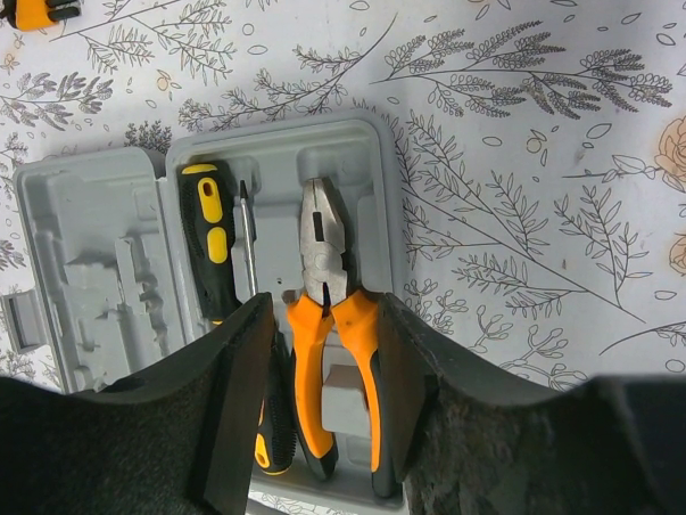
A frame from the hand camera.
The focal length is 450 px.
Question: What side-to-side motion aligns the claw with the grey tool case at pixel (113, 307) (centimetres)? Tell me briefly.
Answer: Roughly 13 centimetres left for the grey tool case.

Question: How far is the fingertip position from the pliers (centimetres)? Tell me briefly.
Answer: 6 centimetres from the fingertips.

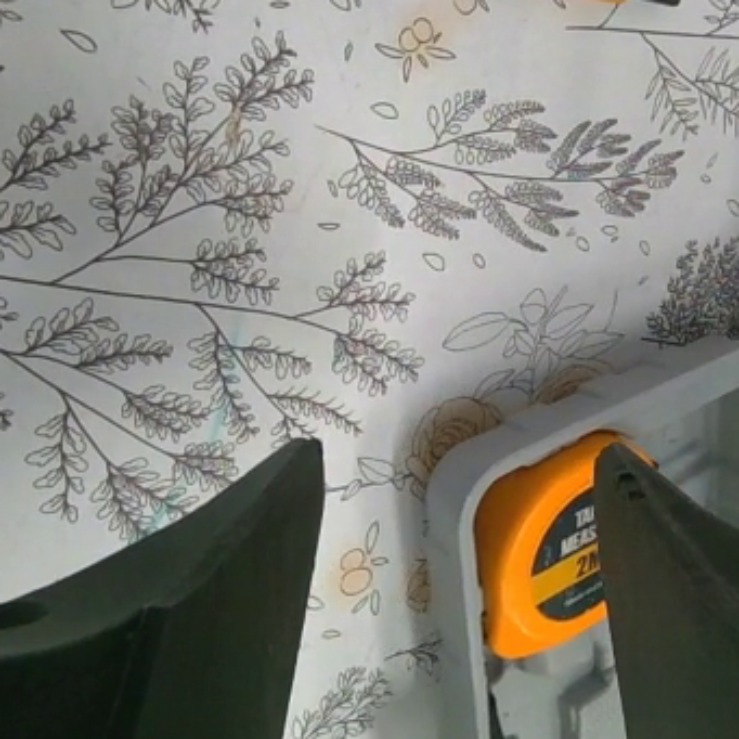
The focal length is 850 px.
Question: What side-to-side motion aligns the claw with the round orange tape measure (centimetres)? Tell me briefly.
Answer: Roughly 2 centimetres right for the round orange tape measure.

